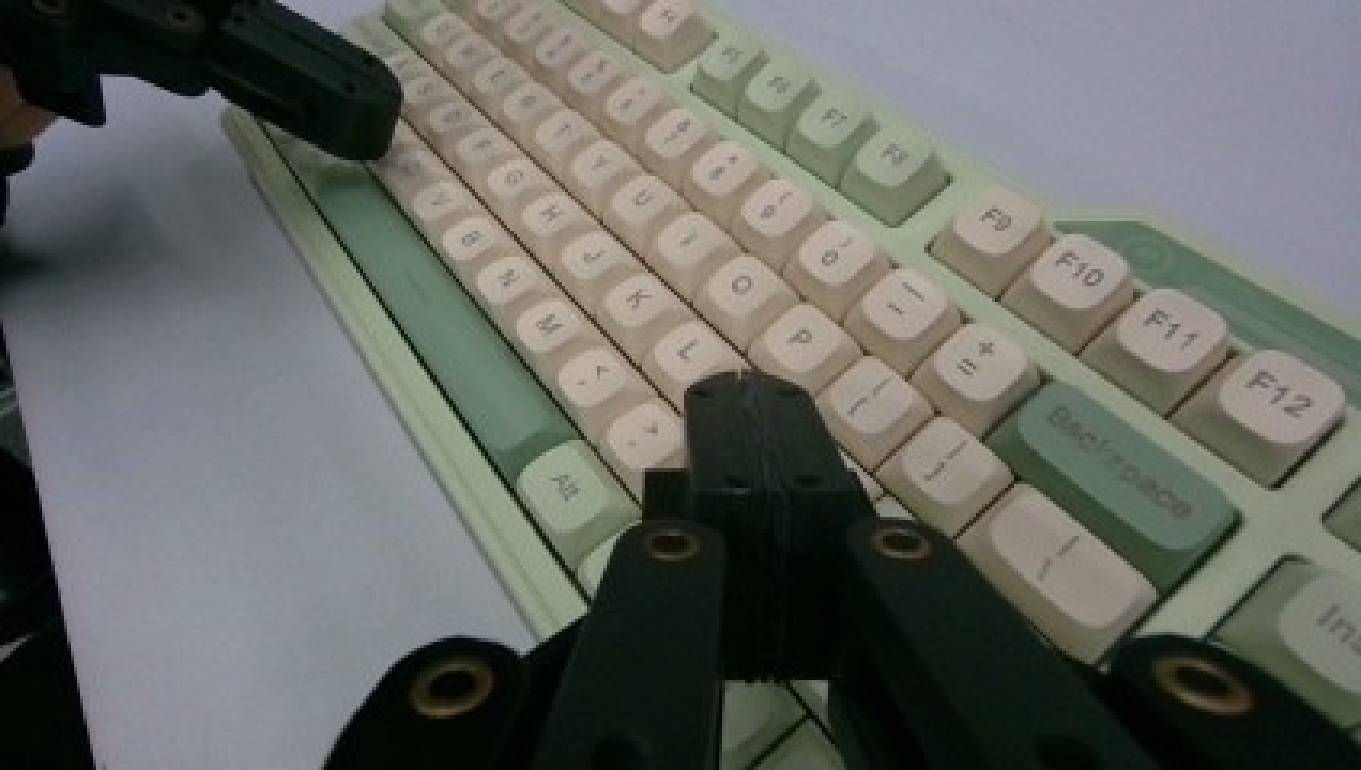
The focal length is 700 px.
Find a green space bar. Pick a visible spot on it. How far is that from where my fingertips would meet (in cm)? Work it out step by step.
Where the fingertips would meet: at (734, 425), depth ≈ 11.2 cm
Green space bar: at (518, 425), depth ≈ 14.8 cm
Ahead = object depth - fingertip depth = 14.8 - 11.2 = 3.6 cm
Right of the fingertips ≈ -4.3 cm
Down from the fingertips ≈ 0.2 cm
Total distance = √(ahead² + right² + down²) = √(3.6² + (-4.3)² + 0.2²) = 5.6 cm
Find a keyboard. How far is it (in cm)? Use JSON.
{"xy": [650, 216], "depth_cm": 16.9}
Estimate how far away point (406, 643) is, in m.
0.16
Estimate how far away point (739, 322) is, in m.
0.15
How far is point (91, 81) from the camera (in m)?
0.17
